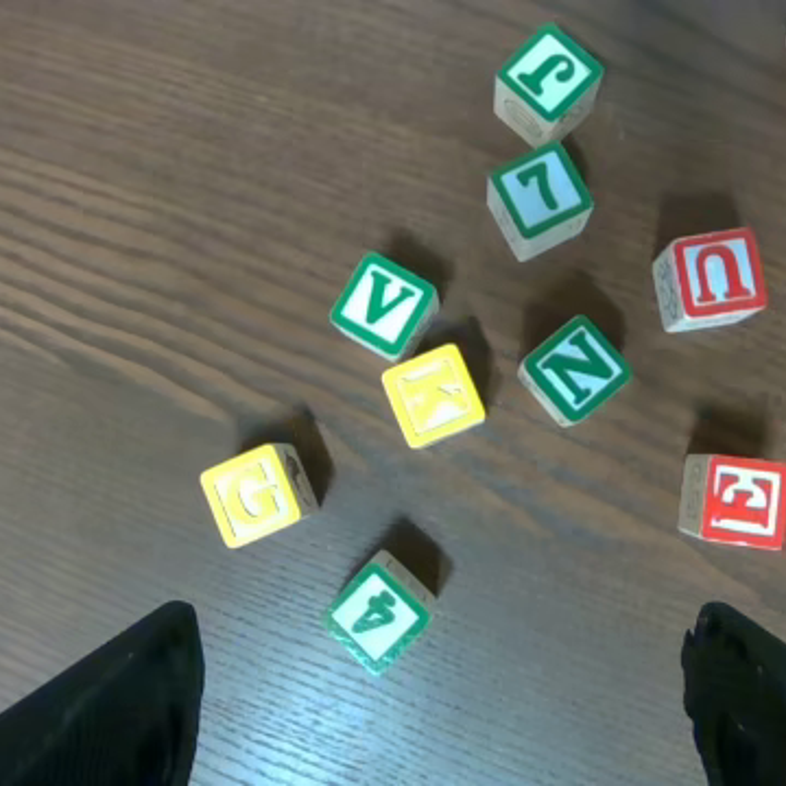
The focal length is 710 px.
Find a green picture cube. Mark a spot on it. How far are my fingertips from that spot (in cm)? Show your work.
Where the fingertips would meet: pixel (430, 645), depth ≈ 9.5 cm
Green picture cube: pixel (385, 306), depth ≈ 26.1 cm
Ahead = object depth - fingertip depth = 26.1 - 9.5 = 16.6 cm
Right of the fingertips ≈ -1.8 cm
Down from the fingertips ≈ -6.6 cm
Straight-line distance = √(ahead² + right² + down²) = √(16.6² + (-1.8)² + (-6.6)²) = 18.0 cm
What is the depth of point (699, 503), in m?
0.254
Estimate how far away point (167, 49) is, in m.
0.307
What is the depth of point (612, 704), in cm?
27.4
